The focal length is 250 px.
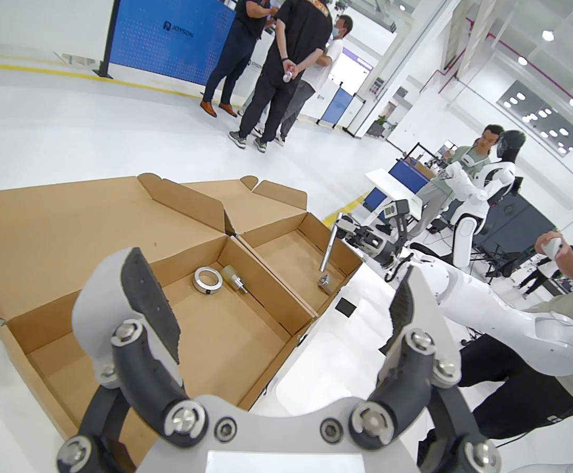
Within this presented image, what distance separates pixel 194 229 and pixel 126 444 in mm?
307

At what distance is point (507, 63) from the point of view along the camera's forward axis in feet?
17.117

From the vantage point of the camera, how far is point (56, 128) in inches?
57.60

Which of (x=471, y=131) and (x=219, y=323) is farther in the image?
(x=471, y=131)

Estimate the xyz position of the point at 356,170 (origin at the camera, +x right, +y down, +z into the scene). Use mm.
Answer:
(1316, -1231, 4821)

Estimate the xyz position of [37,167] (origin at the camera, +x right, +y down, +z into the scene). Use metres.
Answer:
(-1.266, -0.356, 1.183)

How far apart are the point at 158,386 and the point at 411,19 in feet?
21.022

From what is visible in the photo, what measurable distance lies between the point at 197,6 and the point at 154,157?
6.426ft

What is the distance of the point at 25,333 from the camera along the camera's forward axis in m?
0.213

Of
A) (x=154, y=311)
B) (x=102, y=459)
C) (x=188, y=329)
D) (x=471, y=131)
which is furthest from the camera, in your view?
(x=471, y=131)

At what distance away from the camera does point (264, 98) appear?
2.557m

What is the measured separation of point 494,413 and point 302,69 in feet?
9.167

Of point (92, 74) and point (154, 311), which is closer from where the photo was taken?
point (154, 311)

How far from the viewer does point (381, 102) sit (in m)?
5.447

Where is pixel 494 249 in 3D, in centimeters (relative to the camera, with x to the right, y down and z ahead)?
(379.0, 22.0, 453.9)

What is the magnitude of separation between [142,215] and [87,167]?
1339 millimetres

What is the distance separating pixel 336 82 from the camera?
536.0cm

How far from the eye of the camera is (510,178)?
1.897 meters

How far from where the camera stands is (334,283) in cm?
63.8

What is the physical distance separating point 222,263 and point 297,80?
2.653m

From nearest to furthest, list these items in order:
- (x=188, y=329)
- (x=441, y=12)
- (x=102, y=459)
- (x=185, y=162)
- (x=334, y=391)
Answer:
(x=102, y=459)
(x=188, y=329)
(x=334, y=391)
(x=185, y=162)
(x=441, y=12)

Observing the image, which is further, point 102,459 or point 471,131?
point 471,131

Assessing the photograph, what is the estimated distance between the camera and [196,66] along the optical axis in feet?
9.915
